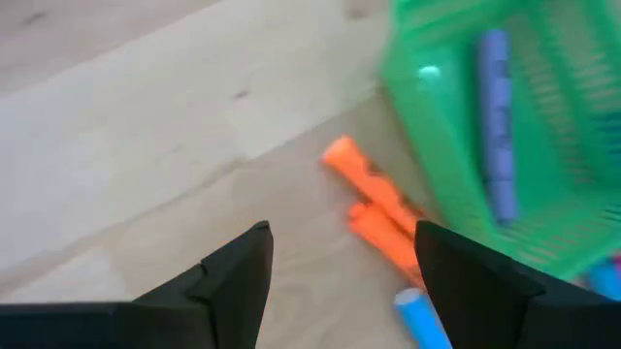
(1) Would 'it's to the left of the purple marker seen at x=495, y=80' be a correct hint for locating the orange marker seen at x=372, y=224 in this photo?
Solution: Yes.
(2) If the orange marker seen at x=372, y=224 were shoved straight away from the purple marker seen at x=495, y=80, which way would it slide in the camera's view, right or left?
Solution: Left.
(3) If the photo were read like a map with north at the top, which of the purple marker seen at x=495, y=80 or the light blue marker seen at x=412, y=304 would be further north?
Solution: The purple marker.
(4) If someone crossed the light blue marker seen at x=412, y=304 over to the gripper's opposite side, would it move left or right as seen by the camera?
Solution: Left.
